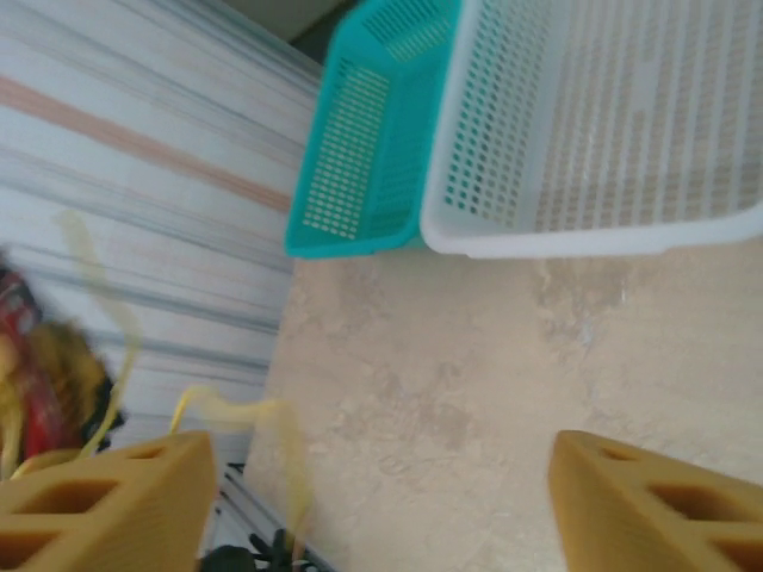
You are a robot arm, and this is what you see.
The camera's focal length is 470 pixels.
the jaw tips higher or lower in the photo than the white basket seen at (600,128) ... lower
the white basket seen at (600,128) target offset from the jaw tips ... 19.1 cm to the right / 0.9 cm up / 36.4 cm forward
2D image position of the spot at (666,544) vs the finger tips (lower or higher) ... lower
